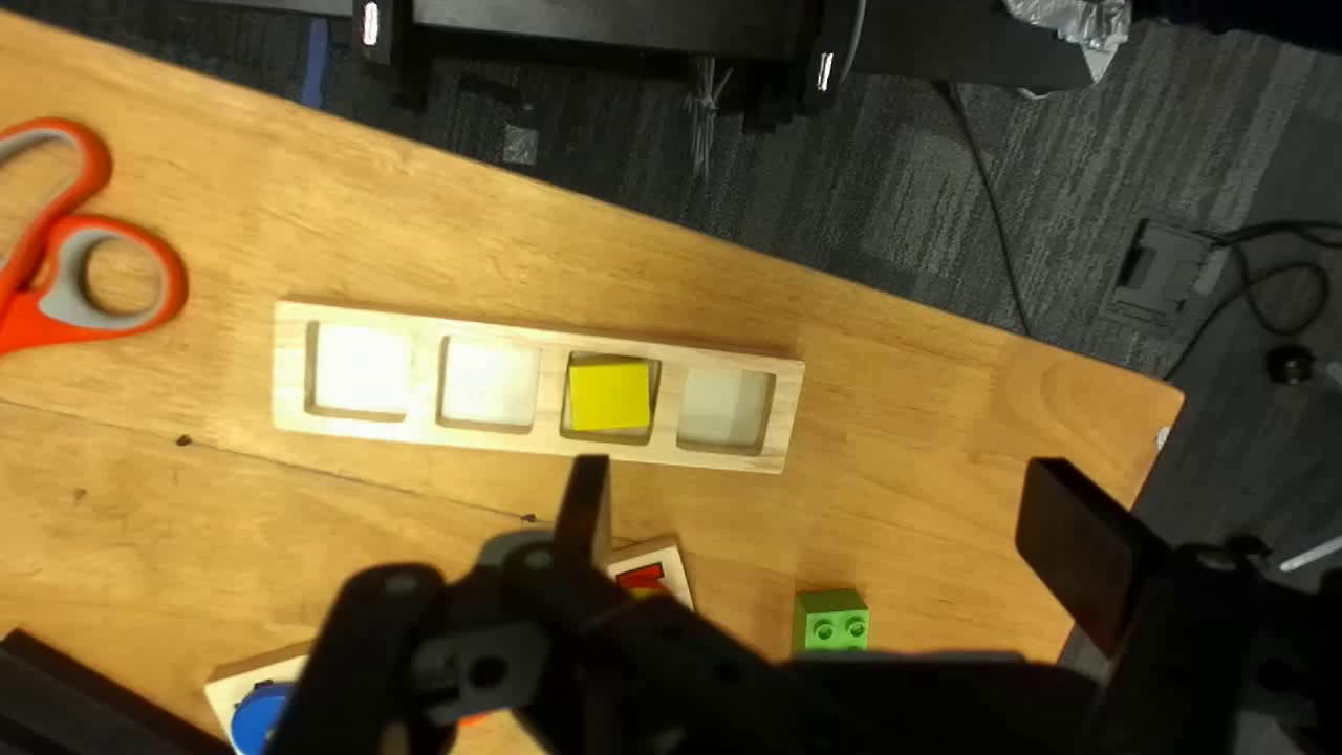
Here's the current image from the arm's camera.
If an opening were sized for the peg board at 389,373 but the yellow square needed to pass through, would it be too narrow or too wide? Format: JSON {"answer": "too wide"}
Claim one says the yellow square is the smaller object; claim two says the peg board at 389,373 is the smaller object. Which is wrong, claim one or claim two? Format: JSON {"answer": "claim two"}
